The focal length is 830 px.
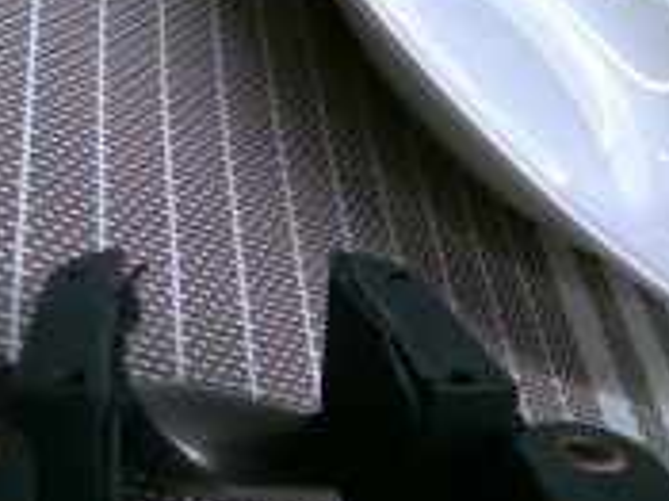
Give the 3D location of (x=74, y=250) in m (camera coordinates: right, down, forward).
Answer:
(-0.038, 0.000, 0.117)

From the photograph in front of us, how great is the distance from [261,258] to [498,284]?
6.3cm

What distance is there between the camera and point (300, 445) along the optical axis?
0.10m

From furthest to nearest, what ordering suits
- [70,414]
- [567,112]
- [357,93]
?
[567,112]
[357,93]
[70,414]

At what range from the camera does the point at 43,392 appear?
0.220ft

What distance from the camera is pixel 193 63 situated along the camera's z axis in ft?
0.52

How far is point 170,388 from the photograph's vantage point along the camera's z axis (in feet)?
0.30

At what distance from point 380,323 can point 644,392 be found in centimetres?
13.0

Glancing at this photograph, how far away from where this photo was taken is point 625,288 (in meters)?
0.22

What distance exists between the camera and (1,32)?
131mm

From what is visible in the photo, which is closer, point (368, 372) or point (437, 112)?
point (368, 372)

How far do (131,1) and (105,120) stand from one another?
0.03 m

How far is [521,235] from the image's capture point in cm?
20.4

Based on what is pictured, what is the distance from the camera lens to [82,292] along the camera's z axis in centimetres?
8.5

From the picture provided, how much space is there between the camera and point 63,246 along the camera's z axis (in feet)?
0.38

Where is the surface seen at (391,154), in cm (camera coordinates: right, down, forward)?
(1.1, -2.1, 18.8)

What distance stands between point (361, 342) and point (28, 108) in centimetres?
7.0

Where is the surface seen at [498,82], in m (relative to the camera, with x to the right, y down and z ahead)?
(0.041, -0.044, 0.233)

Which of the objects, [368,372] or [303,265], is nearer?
[368,372]

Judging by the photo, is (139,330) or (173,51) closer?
(139,330)

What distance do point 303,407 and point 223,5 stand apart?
0.301ft

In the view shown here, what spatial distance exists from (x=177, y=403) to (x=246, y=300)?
45 mm

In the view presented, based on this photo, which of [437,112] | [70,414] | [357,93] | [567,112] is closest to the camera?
[70,414]
